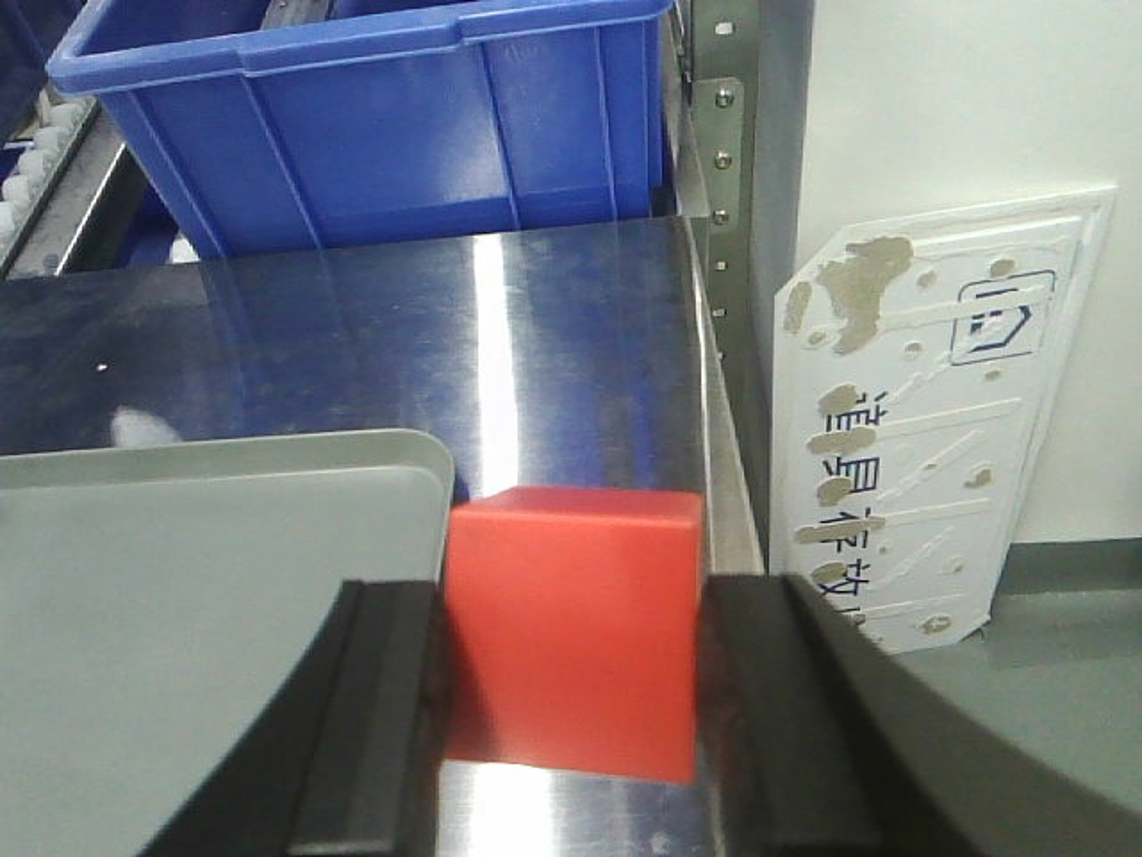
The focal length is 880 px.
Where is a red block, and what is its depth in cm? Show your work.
Pixel: (568, 581)
Endpoints: (452, 628), (694, 637)
Size in the image = √((694 - 452)² + (637 - 628)²) = 242 px
True size ≈ 3.0 cm
Distance from the camera = focal length · true size / size in the image = 880 · 3.0 / 242 = 10.9 cm
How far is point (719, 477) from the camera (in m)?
0.40
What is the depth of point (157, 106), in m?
0.55
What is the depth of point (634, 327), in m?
0.49
